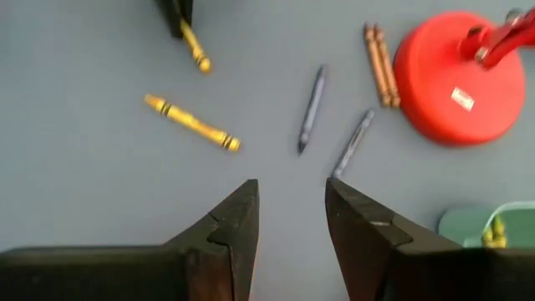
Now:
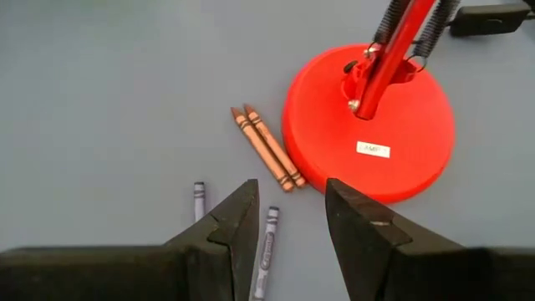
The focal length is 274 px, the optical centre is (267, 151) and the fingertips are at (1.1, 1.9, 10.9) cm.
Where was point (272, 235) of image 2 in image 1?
[363, 130]
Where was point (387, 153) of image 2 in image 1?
[471, 105]
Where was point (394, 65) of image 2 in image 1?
out of view
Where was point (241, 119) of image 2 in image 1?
[369, 34]
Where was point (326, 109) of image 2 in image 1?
[439, 59]
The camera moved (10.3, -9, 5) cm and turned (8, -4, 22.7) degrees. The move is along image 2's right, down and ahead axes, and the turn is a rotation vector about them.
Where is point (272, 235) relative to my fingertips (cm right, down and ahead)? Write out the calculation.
In image 1: (363, 130)
Lens distortion: small
With the camera's turn undone = (363, 130) rotated by (-8, 4, -22.7) degrees = (375, 128)
Shift in y = 128 - 235 = -107 px
Pixels from centre = 128 - 151 = -23 px
Depth = (focal length · move down - pixels from centre · move ahead) / shift = (274 · (-9) - (-23) · 5) / (-107) = (-2466 - (-115)) / (-107) = -2351 / (-107) = 22.0 cm
Right of the camera = (x - centre x) · depth / focal length = (272 - 267) · 22.0 / 274 = 0.4 cm
Down from the camera = (y - centre y) · depth / focal length = (235 - 151) · 22.0 / 274 = 6.7 cm
Offset = (right, down, depth) - fingertips = (0.4, 6.7, 22.0) - (1.1, 1.9, 10.9) = (-0.7, 4.8, 11.1) cm
Would closing now pinch that exact spot? no
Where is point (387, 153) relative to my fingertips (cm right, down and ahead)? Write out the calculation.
In image 1: (471, 105)
Lens distortion: small
With the camera's turn undone = (471, 105) rotated by (-8, 4, -22.7) degrees = (467, 61)
Shift in y = 61 - 153 = -92 px
Pixels from centre = 61 - 151 = -90 px
Depth = (focal length · move down - pixels from centre · move ahead) / shift = (274 · (-9) - (-90) · 5) / (-92) = (-2466 - (-450)) / (-92) = -2016 / (-92) = 21.9 cm
Right of the camera = (x - centre x) · depth / focal length = (387 - 267) · 21.9 / 274 = 9.6 cm
Down from the camera = (y - centre y) · depth / focal length = (153 - 151) · 21.9 / 274 = 0.2 cm
Offset = (right, down, depth) - fingertips = (9.6, 0.2, 21.9) - (1.1, 1.9, 10.9) = (8.5, -1.7, 11.0) cm
Would closing now pinch that exact spot? no
